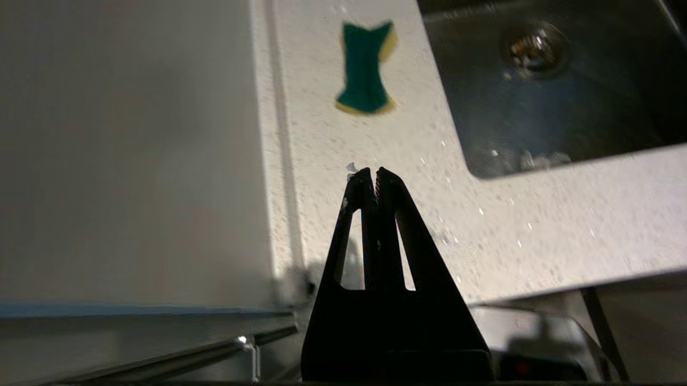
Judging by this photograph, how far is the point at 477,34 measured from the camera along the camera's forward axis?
0.618m

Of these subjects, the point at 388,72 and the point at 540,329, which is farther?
the point at 540,329

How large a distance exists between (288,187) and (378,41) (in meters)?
0.172

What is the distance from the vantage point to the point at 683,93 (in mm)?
541

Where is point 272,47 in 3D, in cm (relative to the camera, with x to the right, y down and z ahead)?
(-6.6, -14.2, 32.5)

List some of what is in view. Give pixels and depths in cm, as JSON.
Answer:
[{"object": "sponge", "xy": [366, 69], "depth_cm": 32.8}]

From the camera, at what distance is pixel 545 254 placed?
276mm

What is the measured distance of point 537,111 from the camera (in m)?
0.556

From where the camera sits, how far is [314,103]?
0.317 m

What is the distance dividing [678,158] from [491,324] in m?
0.700

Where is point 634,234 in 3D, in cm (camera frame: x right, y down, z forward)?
(23.3, 2.8, 27.5)

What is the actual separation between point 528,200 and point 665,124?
434 millimetres

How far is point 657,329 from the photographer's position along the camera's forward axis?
0.780 m

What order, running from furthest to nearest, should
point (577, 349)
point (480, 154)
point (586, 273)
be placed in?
point (577, 349) → point (480, 154) → point (586, 273)

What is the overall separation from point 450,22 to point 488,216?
0.490 m

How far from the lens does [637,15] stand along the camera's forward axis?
60.6cm

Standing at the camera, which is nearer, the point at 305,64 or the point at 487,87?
the point at 305,64

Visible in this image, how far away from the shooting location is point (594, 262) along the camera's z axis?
0.271 meters
